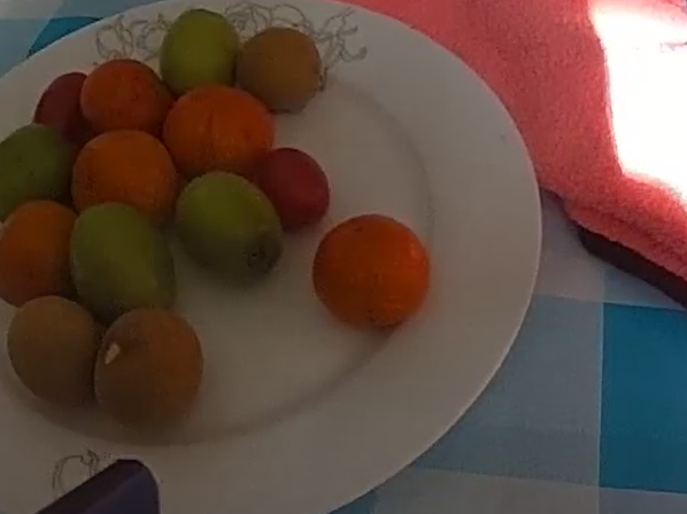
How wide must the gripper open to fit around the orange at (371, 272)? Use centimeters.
3.0 cm
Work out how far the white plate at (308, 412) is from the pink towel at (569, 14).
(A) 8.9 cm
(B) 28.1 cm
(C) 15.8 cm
(C) 15.8 cm
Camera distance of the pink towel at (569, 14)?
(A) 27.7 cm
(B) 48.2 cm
(A) 27.7 cm
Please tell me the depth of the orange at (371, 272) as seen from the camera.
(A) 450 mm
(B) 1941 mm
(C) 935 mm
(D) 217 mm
(D) 217 mm
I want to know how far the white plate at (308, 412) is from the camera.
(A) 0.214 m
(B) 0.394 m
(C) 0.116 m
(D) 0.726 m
(A) 0.214 m
